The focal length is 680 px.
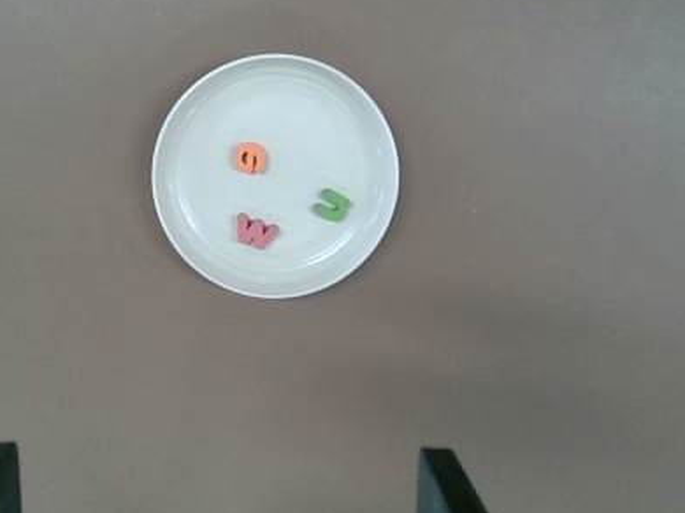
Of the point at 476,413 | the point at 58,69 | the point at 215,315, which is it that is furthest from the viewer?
the point at 476,413

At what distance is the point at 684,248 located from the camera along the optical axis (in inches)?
24.28

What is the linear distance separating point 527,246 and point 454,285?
7.1 centimetres

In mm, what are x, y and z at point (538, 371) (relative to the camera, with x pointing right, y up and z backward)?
(172, -101, -632)

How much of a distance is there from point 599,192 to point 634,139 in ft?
0.168

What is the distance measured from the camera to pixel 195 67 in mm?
536

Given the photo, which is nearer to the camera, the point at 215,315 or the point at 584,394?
the point at 215,315

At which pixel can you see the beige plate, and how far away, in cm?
(301, 116), 54.9 cm

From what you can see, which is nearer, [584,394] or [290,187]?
[290,187]

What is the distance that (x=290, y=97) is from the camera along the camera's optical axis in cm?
54.4

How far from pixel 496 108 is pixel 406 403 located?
0.270 metres

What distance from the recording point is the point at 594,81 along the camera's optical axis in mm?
572

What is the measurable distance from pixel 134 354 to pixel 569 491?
42.0cm

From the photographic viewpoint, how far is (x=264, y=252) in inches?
22.63

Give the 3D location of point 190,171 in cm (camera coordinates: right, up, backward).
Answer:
(-12.6, 7.1, -55.0)

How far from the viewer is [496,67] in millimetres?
561

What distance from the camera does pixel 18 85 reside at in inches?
20.65

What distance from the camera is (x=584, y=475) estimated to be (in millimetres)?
662
